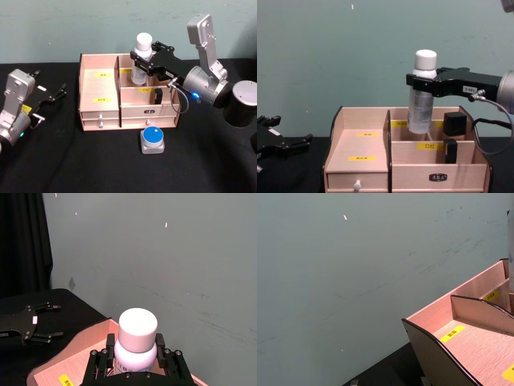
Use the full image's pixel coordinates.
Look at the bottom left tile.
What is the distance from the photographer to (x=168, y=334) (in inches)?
17.74

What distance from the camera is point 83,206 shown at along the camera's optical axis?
0.610 meters

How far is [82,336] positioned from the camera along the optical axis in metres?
0.333

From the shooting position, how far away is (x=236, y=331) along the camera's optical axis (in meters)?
0.327

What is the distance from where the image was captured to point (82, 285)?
29.26 inches

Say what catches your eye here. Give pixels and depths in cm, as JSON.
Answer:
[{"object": "white cap", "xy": [137, 325], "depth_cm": 13.4}]

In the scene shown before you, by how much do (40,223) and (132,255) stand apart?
0.647 m

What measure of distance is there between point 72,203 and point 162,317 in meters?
0.590

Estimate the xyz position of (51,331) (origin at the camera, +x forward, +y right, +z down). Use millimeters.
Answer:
(520, -252, 137)

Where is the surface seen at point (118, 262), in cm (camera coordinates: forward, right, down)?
(53.6, -3.0, -9.2)

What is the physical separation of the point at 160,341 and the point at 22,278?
98.6 cm

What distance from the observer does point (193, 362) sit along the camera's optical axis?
0.413m

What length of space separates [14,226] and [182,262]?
87.2 centimetres

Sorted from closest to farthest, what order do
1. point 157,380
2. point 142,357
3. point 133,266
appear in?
point 157,380 → point 142,357 → point 133,266

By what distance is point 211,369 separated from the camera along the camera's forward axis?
1.254ft

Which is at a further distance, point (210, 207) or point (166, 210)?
point (166, 210)

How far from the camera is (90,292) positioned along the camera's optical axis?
701mm

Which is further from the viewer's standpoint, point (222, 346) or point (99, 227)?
point (99, 227)
